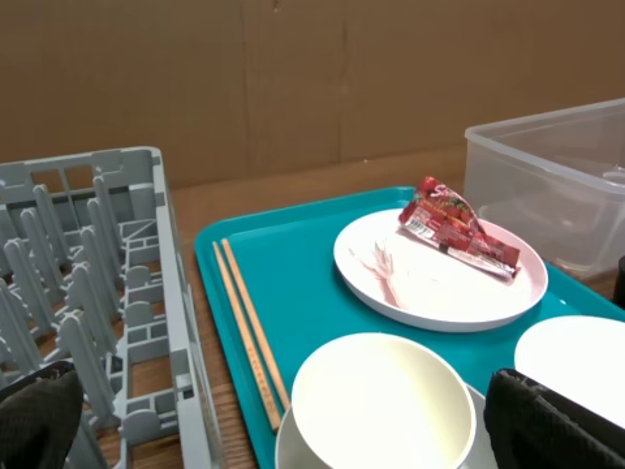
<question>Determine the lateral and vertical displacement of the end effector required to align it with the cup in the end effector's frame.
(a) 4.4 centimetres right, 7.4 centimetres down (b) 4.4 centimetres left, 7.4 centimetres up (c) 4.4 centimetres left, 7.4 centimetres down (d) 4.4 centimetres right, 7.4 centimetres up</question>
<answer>(a) 4.4 centimetres right, 7.4 centimetres down</answer>
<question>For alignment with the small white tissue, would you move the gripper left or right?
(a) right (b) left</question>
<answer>(a) right</answer>
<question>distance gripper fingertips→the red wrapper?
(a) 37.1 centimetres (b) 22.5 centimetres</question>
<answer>(a) 37.1 centimetres</answer>
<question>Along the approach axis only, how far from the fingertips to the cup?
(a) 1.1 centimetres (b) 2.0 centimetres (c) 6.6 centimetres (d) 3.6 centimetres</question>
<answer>(c) 6.6 centimetres</answer>
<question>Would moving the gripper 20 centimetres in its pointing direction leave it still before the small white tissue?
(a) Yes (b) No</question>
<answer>(a) Yes</answer>
